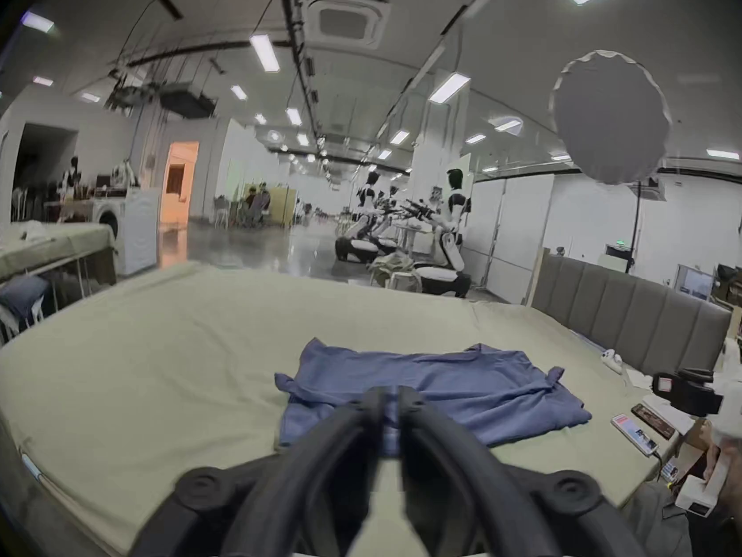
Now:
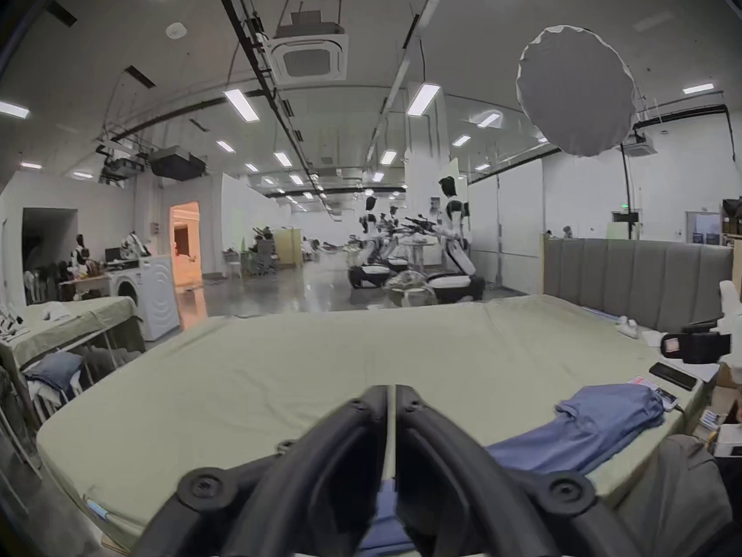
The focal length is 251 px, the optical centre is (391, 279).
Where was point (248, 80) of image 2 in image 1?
[278, 30]
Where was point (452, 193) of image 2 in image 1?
[457, 186]
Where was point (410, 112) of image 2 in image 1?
[432, 98]
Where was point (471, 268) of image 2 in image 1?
[460, 264]
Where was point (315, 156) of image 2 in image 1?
[326, 120]
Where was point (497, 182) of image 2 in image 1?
[504, 187]
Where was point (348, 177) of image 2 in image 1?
[355, 148]
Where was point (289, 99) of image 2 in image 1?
[314, 58]
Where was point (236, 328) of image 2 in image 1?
[211, 277]
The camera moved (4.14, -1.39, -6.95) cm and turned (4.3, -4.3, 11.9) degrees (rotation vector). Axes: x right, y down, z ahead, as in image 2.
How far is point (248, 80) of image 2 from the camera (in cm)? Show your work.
Match in image 1: (278, 30)
Lens distortion: too large to triangulate
Depth by eye ≈ 397.7 cm
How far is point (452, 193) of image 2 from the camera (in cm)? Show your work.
Match in image 1: (457, 186)
Lens distortion: small
With the camera's turn undone = (457, 186) rotated by (-4.3, 4.3, -11.9) degrees = (457, 192)
Shift in x = 457 − 452 = 5 px, too small to triangulate
Depth by eye ≈ 283.1 cm
